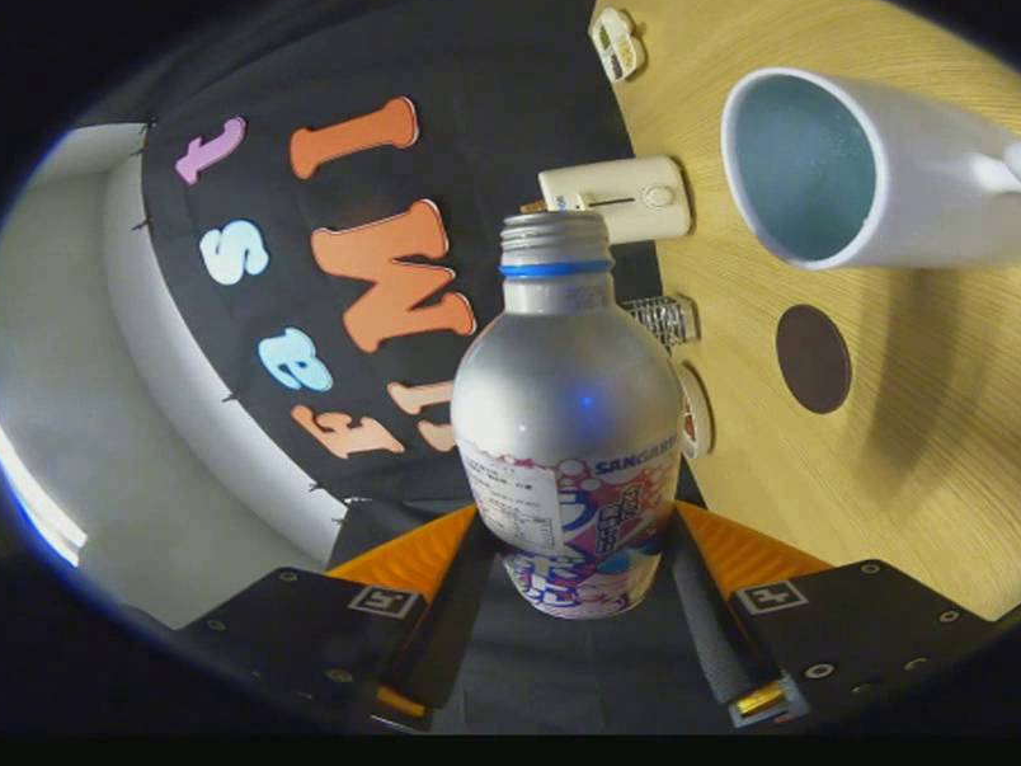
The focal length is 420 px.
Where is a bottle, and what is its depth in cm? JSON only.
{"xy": [569, 399], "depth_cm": 9.4}
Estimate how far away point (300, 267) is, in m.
0.773
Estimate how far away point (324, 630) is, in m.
0.057
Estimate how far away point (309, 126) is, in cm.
56.5
